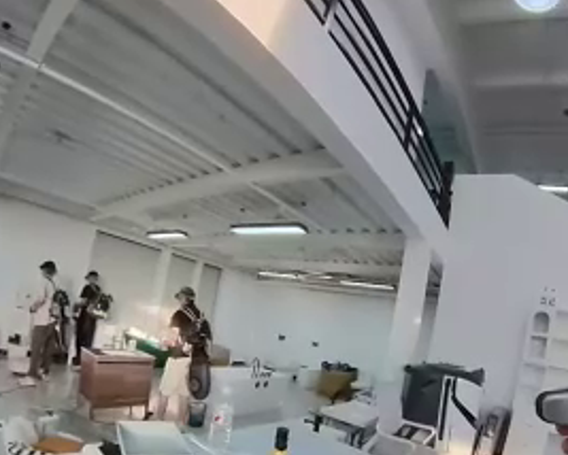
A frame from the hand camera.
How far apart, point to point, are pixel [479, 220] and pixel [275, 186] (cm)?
Around 264.9 cm
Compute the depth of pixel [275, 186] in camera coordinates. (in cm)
Around 356.6 cm
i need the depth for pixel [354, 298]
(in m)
Around 6.099 m
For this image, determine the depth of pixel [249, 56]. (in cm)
Around 150.7 cm
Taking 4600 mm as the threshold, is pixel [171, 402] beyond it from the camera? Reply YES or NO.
NO
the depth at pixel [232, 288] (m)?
Around 7.132 m
